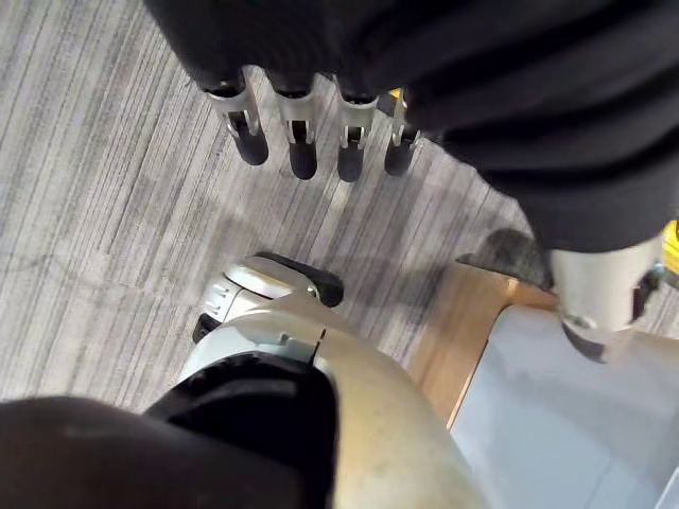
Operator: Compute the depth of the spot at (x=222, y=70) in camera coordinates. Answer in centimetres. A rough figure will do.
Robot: Approximately 8 centimetres
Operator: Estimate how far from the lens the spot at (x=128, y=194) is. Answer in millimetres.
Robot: Approximately 534 millimetres
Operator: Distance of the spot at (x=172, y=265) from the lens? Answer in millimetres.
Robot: Approximately 558 millimetres
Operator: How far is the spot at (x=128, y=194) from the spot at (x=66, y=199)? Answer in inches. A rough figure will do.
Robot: Approximately 4 inches
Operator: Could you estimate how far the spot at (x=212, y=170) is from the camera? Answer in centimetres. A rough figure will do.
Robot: Approximately 55 centimetres
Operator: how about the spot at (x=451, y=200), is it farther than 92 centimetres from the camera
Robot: No
